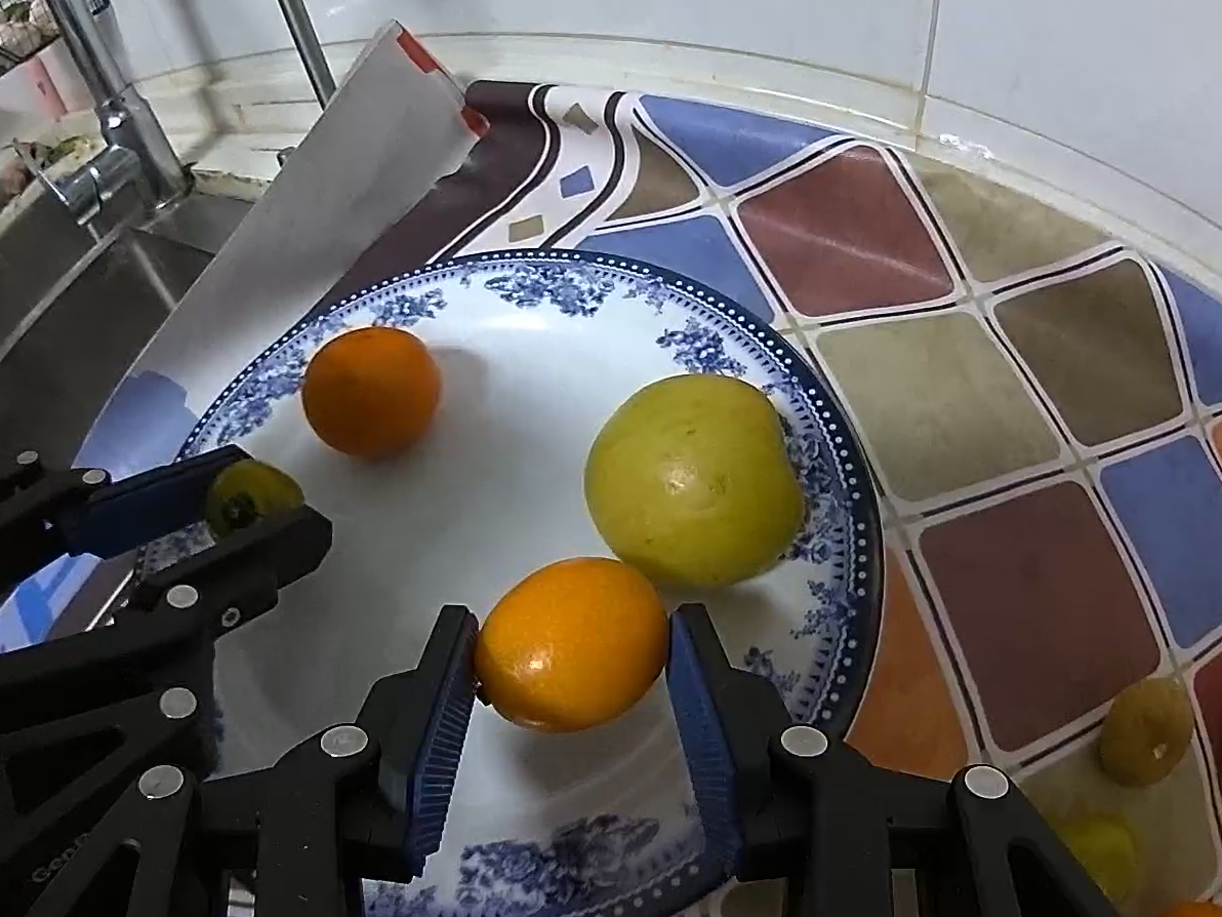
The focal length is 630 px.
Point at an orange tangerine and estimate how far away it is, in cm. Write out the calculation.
Location: (371, 393)
Edges: (371, 325), (371, 462)
Size in the image = 462 - 325 = 137 px
Actual size ≈ 4.0 cm
Depth = focal length * actual size / size in the image = 630 * 4.0 / 137 = 18.4 cm
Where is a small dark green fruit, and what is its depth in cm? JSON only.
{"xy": [246, 495], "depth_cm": 14.8}
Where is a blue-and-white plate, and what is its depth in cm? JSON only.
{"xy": [830, 485], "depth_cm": 15.4}
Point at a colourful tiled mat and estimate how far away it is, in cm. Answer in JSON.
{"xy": [1025, 383], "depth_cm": 17.8}
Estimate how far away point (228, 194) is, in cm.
37.7
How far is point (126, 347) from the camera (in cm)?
30.7
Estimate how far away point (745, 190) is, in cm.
23.2
